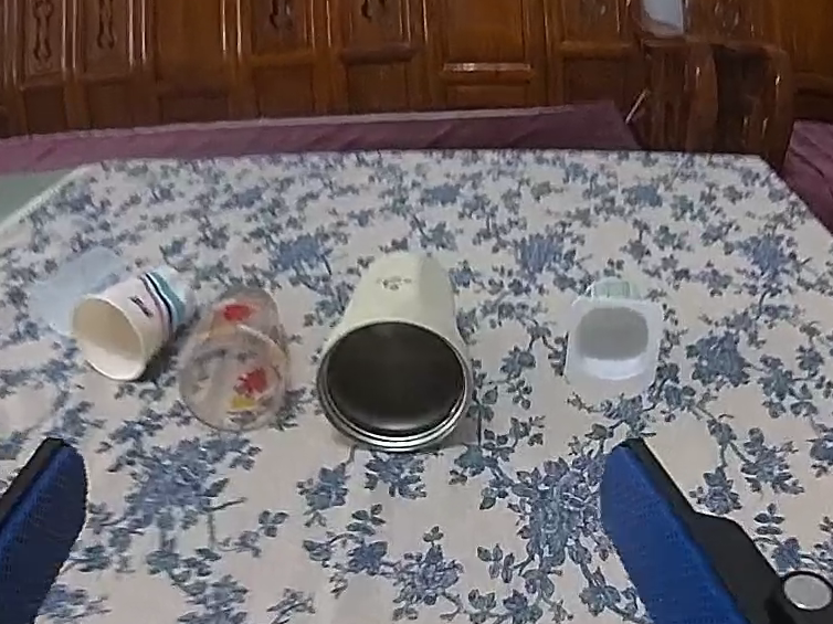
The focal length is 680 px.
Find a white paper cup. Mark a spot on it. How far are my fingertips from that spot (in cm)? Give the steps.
Where the fingertips would meet: pixel (348, 452), depth ≈ 12.9 cm
White paper cup: pixel (128, 319), depth ≈ 47.5 cm
Forward = object depth - fingertip depth = 47.5 - 12.9 = 34.6 cm
Right of the fingertips ≈ -15.6 cm
Down from the fingertips ≈ 0.3 cm
Total distance = sqrt(forward^2 + right^2 + down^2) = sqrt(34.6^2 + (-15.6)^2 + 0.3^2) = 38.0 cm
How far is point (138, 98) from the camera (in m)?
1.658
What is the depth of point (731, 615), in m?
0.066
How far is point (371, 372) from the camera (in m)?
0.418
